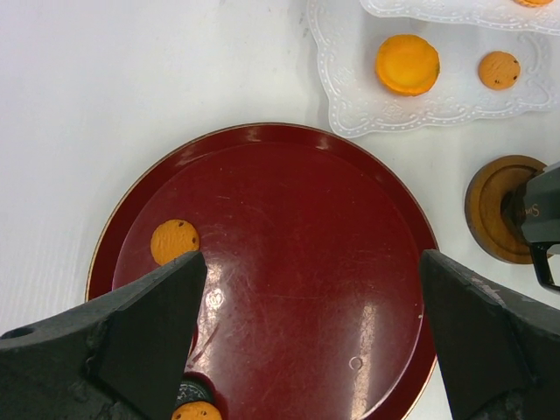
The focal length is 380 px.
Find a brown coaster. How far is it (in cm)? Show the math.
Location: (491, 206)
Edge pixels: (494, 257), (509, 155)
Apparent span = sqrt((509 - 494)**2 + (257 - 155)**2) = 103 px
Actual span ~ 10.4 cm
Distance = focal length * actual span / apparent span = 380 * 10.4 / 103 = 38.4 cm
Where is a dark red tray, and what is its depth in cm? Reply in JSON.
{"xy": [290, 192], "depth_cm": 35.4}
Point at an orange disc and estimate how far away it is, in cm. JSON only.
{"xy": [176, 241], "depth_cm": 32.8}
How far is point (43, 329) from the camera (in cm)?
7.6
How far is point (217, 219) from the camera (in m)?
0.342
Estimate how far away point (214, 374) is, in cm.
32.3
